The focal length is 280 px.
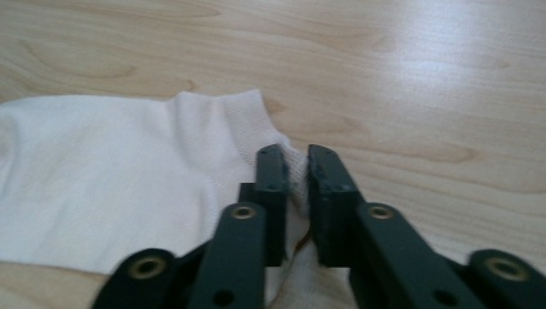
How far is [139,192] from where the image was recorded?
9.8 cm

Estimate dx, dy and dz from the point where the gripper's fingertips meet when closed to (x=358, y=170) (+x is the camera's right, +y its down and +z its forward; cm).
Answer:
(2.7, 0.0, 0.2)

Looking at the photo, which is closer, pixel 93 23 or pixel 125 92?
pixel 125 92

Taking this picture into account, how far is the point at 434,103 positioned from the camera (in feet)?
0.420

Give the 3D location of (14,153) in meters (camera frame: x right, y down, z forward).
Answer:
(-0.107, 0.000, 0.115)

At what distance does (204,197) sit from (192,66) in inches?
3.69

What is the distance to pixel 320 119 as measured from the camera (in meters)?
0.130

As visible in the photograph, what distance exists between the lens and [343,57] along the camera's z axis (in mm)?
150

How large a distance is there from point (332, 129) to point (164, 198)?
0.076 m

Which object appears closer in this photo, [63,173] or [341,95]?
[63,173]

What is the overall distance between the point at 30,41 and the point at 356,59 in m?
0.213

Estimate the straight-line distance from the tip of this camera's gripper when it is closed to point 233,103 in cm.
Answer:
3.9

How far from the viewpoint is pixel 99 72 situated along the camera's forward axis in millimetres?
163

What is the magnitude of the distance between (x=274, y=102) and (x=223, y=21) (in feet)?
0.256

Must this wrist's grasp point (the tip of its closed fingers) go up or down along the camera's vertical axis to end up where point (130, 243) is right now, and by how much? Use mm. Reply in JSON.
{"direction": "down", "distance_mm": 22}

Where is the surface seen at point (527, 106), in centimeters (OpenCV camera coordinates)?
(11.2, -2.1, 12.3)

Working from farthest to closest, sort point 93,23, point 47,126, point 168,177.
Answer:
point 93,23, point 47,126, point 168,177

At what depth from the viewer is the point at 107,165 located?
106 millimetres

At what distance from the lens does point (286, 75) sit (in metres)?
0.147

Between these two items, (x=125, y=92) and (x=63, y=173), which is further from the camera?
(x=125, y=92)

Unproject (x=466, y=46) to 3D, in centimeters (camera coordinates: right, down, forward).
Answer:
(10.1, -5.6, 14.4)

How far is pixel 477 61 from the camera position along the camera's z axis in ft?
0.455

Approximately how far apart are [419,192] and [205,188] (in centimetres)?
8.0

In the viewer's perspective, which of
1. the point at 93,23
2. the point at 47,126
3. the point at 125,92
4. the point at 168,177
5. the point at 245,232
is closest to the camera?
the point at 245,232

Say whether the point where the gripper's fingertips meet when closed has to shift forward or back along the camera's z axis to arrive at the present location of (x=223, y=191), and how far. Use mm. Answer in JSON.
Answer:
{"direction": "back", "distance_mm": 19}

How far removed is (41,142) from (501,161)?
0.617 ft

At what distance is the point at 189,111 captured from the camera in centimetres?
12.0
